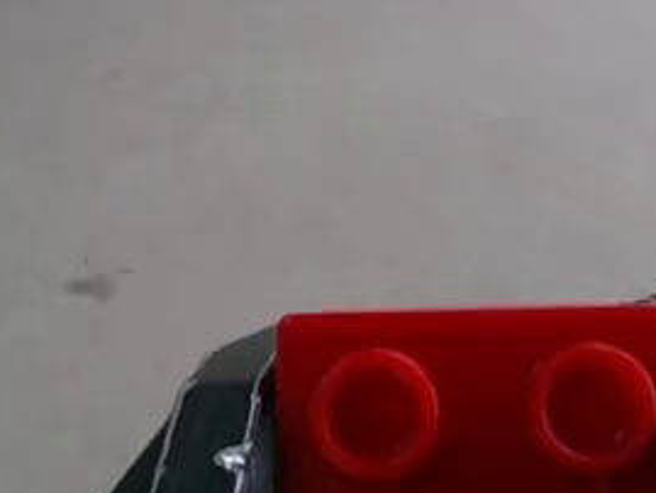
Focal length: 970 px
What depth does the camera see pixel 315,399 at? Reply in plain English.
Pixel 315,399 lies at roughly 7.3 cm from the camera.

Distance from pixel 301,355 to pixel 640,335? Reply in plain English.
distance from pixel 640,335 to pixel 301,355 is roughly 2.6 cm

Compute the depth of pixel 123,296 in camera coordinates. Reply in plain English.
Pixel 123,296 lies at roughly 18.7 cm from the camera.

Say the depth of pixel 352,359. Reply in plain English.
The distance from the camera to pixel 352,359 comes out to 7.2 cm.

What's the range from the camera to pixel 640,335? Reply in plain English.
From the viewpoint of this photo, pixel 640,335 is 7.2 cm away.

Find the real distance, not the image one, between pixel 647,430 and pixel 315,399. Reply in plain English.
The 3D distance between pixel 647,430 and pixel 315,399 comes to 2.5 cm.

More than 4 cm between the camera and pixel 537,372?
yes

